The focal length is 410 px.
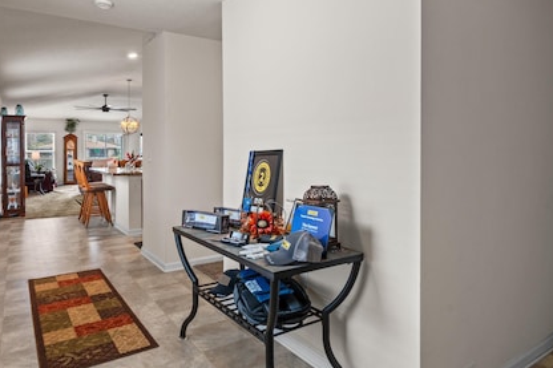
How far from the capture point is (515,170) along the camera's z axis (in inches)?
86.3

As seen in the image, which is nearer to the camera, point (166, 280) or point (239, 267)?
point (239, 267)

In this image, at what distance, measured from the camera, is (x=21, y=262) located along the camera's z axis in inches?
189

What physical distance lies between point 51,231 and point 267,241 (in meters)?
5.63

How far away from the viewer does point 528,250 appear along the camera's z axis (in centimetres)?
231

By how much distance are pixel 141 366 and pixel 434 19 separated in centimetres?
242

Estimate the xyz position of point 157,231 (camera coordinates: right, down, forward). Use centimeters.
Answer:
(-129, 51, 451)

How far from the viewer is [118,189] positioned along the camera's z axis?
659 cm

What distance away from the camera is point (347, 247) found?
2104mm

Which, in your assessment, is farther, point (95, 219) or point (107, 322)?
point (95, 219)

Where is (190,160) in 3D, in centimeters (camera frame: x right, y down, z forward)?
(-92, -26, 442)

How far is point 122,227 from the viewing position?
253 inches

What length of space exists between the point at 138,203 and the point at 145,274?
221 cm

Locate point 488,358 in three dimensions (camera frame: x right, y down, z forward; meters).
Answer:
(1.09, 0.89, 2.10)

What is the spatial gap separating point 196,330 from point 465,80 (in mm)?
2334

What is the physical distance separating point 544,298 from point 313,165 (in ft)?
5.33

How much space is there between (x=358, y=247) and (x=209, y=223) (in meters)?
0.88

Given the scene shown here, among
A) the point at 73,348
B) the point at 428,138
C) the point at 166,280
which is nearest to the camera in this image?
the point at 428,138

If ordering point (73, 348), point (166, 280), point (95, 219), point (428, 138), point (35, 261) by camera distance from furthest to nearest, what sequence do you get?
point (95, 219), point (35, 261), point (166, 280), point (73, 348), point (428, 138)

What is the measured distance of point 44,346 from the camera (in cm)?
274

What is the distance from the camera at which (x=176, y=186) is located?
4.36m

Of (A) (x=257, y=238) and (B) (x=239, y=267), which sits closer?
(A) (x=257, y=238)

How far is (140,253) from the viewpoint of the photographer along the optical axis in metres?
5.06
